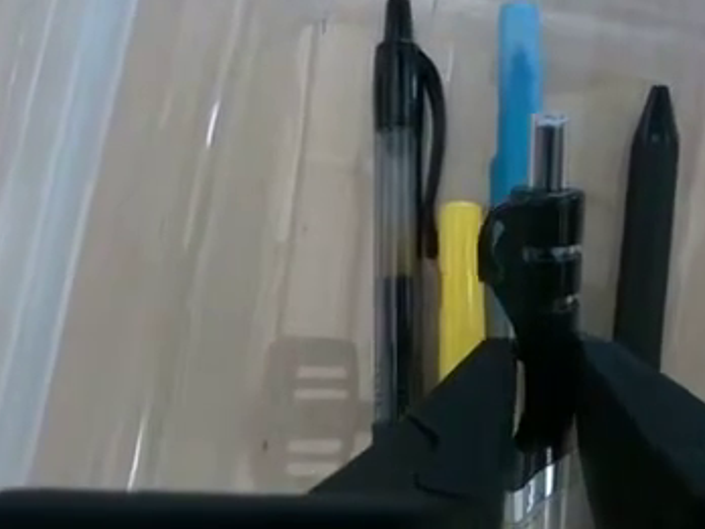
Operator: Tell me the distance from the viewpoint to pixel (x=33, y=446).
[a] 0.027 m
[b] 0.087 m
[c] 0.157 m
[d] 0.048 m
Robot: c
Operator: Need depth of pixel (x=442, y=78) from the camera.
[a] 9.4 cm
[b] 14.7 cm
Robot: b
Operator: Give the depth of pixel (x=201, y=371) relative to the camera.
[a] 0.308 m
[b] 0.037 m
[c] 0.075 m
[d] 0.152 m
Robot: d
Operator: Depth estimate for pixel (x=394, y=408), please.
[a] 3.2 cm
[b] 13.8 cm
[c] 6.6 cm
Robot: b
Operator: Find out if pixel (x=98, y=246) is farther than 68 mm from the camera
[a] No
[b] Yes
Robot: b
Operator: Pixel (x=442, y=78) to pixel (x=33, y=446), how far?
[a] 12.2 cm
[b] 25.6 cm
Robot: a
